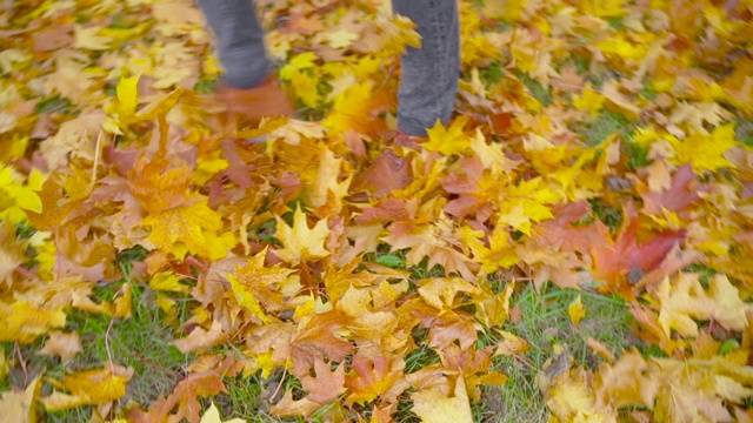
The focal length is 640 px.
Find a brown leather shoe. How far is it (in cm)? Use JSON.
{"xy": [255, 101], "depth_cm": 137.8}
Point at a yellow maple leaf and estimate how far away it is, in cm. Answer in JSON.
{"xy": [188, 232], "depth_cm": 120.3}
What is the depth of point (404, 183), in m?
1.358
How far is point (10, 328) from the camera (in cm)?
116.1
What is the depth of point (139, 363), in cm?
116.6
